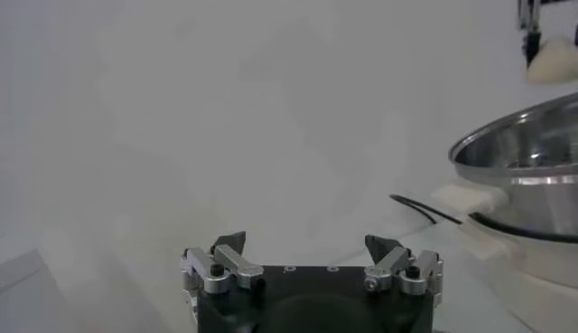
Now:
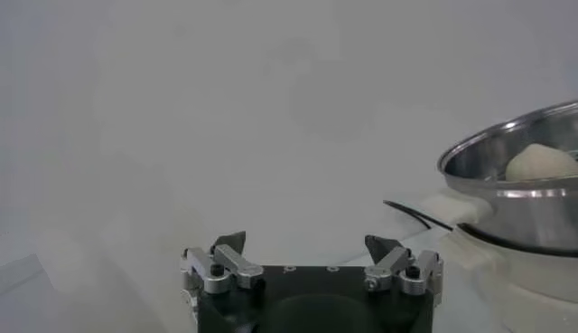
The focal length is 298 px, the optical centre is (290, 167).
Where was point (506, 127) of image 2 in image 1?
[517, 117]
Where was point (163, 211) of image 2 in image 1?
[169, 204]
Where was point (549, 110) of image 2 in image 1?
[561, 101]
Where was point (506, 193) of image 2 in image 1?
[521, 180]
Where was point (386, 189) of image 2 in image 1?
[393, 183]
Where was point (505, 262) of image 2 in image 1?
[519, 252]
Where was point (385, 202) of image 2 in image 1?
[391, 196]
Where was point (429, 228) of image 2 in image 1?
[435, 222]
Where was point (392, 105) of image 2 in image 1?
[399, 98]
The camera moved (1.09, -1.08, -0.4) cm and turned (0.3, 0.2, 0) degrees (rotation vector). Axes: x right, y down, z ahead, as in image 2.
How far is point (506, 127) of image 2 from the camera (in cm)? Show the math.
Match in image 1: (517, 117)
Lens distortion: small
Without the rotation = (517, 117) rotated by (-0.3, -0.2, 0) degrees = (515, 119)
Parallax in x = 515 - 506 = 9 px, too small to triangulate
Depth by eye ~ 45.0 cm
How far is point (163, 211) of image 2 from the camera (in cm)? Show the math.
Match in image 1: (169, 204)
Lens distortion: small
Without the rotation = (169, 204) rotated by (-0.3, -0.2, 0) degrees = (168, 206)
Parallax in x = 168 - 163 = 5 px, too small to triangulate
Depth by eye ~ 63.9 cm
